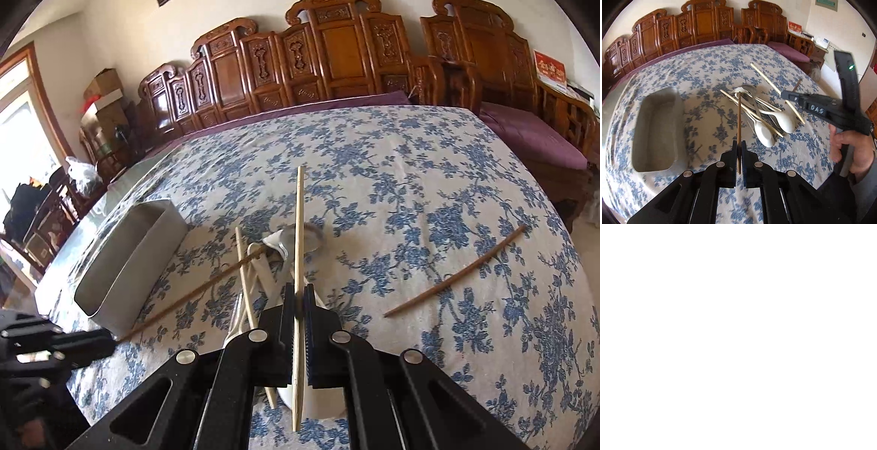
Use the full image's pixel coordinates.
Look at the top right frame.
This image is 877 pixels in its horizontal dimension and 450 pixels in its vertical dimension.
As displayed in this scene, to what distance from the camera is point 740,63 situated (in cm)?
40.5

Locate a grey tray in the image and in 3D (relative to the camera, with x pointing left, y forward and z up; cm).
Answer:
(658, 129), at (20.5, 21.1, -3.0)

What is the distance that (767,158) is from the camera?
0.193 meters

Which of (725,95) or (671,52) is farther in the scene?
(671,52)

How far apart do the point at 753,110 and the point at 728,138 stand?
9.4cm

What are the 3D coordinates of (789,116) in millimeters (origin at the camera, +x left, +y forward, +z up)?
(-116, 223, 1)

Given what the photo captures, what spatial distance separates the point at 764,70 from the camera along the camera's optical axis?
15.17 inches

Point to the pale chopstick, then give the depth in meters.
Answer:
(775, 89), 0.316 meters

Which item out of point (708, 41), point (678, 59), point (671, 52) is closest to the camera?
point (678, 59)

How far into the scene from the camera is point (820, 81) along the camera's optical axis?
133.3 cm

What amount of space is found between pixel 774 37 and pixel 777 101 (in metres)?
1.390

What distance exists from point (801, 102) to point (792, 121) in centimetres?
8.2

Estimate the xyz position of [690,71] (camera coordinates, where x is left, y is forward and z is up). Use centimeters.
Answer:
(19.5, 36.0, 18.1)

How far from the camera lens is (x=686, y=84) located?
0.310m

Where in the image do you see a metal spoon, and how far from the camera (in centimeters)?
(750,88), 28.7 centimeters

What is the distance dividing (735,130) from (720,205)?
0.158 m

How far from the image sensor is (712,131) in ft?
0.727

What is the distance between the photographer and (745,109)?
0.246m

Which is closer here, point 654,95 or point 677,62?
point 654,95

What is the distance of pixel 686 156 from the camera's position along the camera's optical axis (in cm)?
17.5

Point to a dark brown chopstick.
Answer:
(739,121)
